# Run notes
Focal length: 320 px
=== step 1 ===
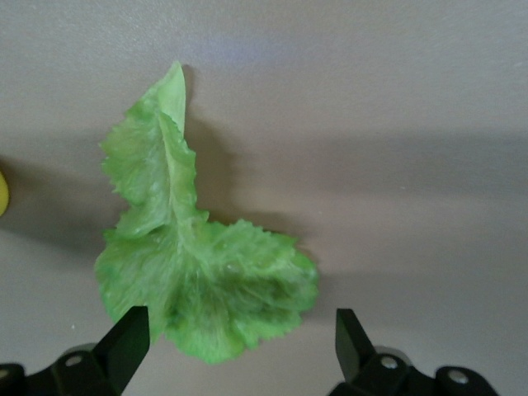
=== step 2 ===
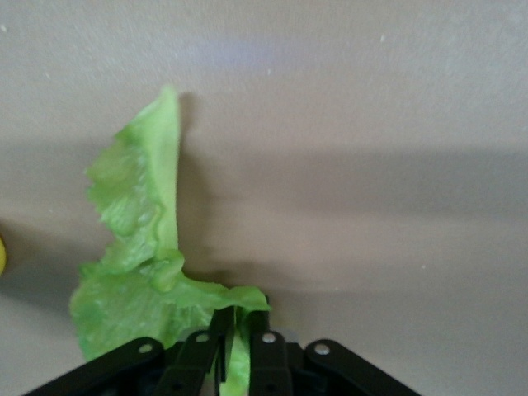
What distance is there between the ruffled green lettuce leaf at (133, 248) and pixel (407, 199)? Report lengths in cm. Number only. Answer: 12.8
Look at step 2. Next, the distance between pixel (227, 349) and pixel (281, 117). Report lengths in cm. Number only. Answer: 10.4
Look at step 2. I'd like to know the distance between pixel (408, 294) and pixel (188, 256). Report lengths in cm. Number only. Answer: 11.4
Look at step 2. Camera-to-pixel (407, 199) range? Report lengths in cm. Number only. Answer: 14.8
